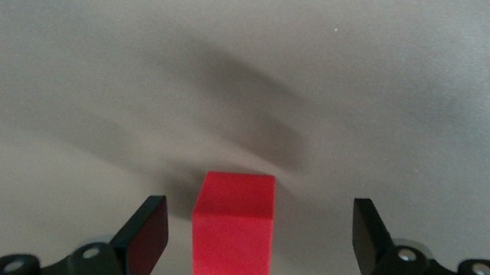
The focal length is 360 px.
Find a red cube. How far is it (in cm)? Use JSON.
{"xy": [232, 238], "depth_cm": 15.0}
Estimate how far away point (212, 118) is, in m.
0.169
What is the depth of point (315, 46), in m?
0.160
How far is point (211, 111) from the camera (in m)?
0.169
